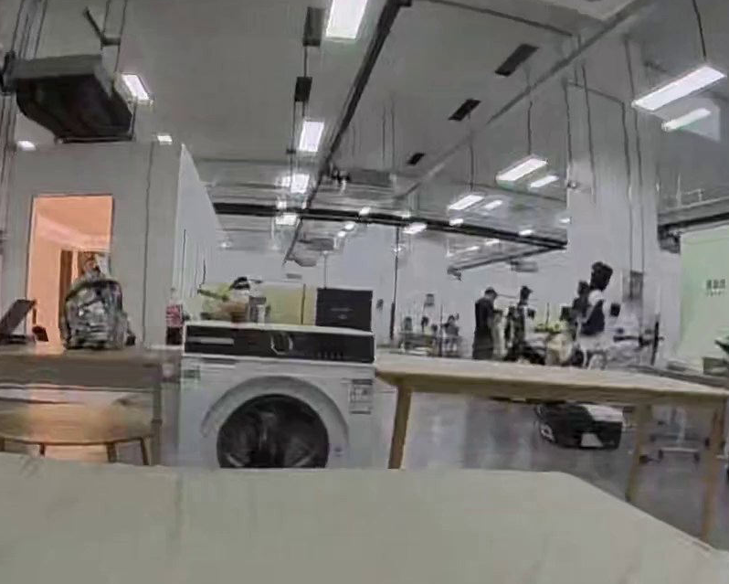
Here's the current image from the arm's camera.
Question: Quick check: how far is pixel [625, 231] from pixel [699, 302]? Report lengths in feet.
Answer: 6.7 ft.

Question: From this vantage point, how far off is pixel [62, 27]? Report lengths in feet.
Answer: 19.6 ft.

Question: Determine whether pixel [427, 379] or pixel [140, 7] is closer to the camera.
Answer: Pixel [427, 379].

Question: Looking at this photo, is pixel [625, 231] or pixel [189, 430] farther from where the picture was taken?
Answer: Pixel [625, 231].

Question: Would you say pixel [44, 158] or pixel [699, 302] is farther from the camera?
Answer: Pixel [44, 158].

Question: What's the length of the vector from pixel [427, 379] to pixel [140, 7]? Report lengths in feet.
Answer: 22.5 ft.

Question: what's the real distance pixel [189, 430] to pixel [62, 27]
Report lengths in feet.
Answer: 23.5 ft.

